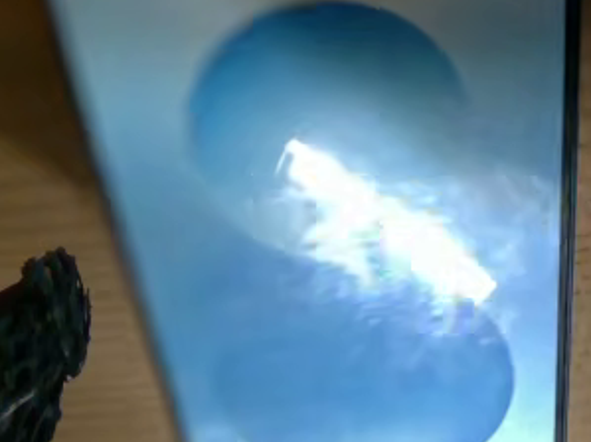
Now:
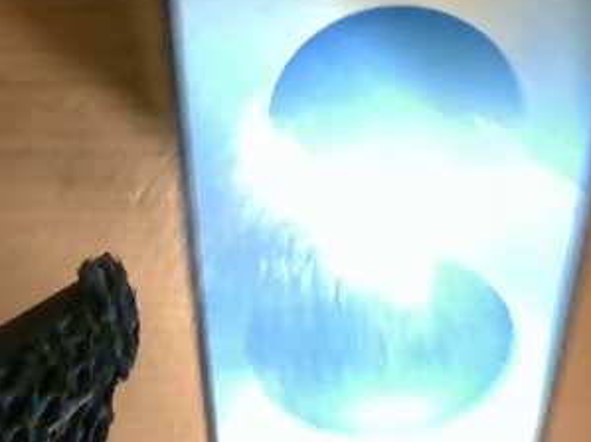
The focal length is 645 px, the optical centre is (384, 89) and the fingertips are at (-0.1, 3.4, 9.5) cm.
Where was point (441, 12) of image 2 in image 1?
[359, 5]
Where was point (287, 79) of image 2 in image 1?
[200, 94]
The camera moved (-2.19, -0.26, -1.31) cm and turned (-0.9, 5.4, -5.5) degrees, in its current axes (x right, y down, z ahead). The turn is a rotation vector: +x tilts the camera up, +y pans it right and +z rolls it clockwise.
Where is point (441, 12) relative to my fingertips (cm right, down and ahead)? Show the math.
Match in image 1: (359, 5)
Lens distortion: small
Corrected for the turn = (359, 5) rotated by (0.9, -5.4, 5.5) degrees = (306, -11)
Disparity in x = 306 - 441 = -135 px
Pixels from centre = 306 - 384 = -78 px
Depth = (focal length × move right - pixels from centre × move ahead) / disparity = (645 × (-2.19) - (-78) × (-1.31)) / (-135) = (-1412.55 - 102.18) / (-135) = -1514.73 / (-135) = 11.2 cm
Right of the camera = (x - centre x) × depth / focal length = (441 - 384) × 11.2 / 645 = 1.0 cm
Down from the camera = (y - centre y) × depth / focal length = (12 - 89) × 11.2 / 645 = -1.3 cm
Offset = (right, down, depth) - fingertips = (1.0, -1.3, 11.2) - (-0.1, 3.4, 9.5) = (1.1, -4.7, 1.7) cm
Between the fingers? no
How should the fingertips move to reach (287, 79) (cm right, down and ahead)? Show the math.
Match in image 1: (200, 94)
Lens distortion: small
Corrected for the turn = (200, 94) rotated by (0.9, -5.4, 5.5) degrees = (133, 63)
Disparity in x = 133 - 287 = -154 px
Pixels from centre = 133 - 384 = -251 px
Depth = (focal length × move right - pixels from centre × move ahead) / disparity = (645 × (-2.19) - (-251) × (-1.31)) / (-154) = (-1412.55 - 328.81) / (-154) = -1741.36 / (-154) = 11.3 cm
Right of the camera = (x - centre x) × depth / focal length = (287 - 384) × 11.3 / 645 = -1.7 cm
Down from the camera = (y - centre y) × depth / focal length = (79 - 89) × 11.3 / 645 = -0.2 cm
Offset = (right, down, depth) - fingertips = (-1.7, -0.2, 11.3) - (-0.1, 3.4, 9.5) = (-1.6, -3.6, 1.8) cm
Between the fingers? no
